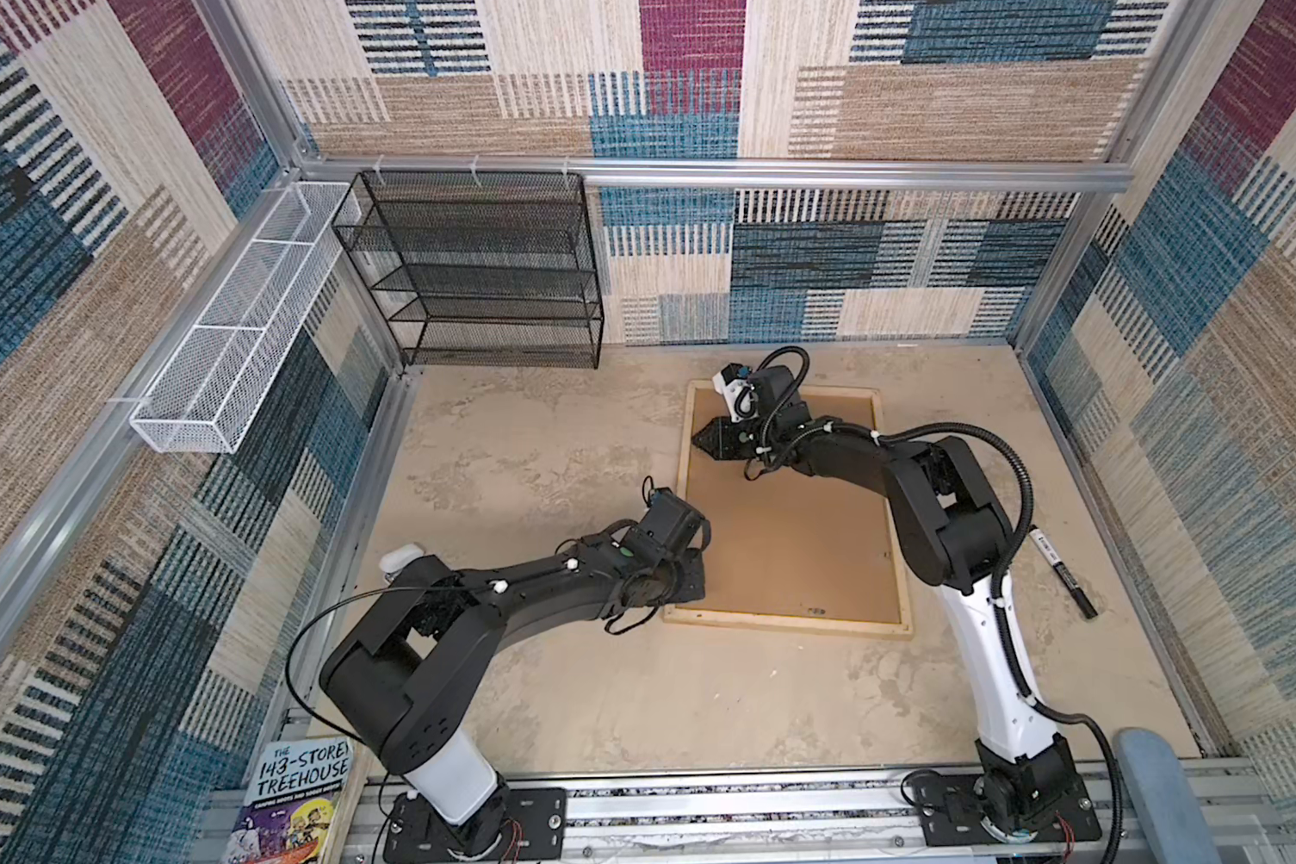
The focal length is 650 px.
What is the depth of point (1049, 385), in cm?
120.0
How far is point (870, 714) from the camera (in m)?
0.83
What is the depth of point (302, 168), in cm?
93.4
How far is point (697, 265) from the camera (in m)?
1.14
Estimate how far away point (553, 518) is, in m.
1.01
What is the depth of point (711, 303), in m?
1.21
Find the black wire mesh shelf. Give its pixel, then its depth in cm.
(463, 268), 112.4 cm
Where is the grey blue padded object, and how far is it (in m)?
(1152, 773), 0.756 m
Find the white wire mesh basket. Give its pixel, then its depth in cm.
(285, 264), 87.3 cm
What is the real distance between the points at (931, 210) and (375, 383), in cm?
102.4
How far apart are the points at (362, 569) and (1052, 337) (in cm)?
121.9
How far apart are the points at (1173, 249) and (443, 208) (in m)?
1.06
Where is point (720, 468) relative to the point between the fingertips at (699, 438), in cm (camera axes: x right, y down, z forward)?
3.0, 4.1, -8.1
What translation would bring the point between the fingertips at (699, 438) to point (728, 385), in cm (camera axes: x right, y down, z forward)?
4.4, -8.5, -6.5
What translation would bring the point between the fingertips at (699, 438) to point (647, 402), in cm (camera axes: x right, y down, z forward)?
-9.1, -6.1, 8.1
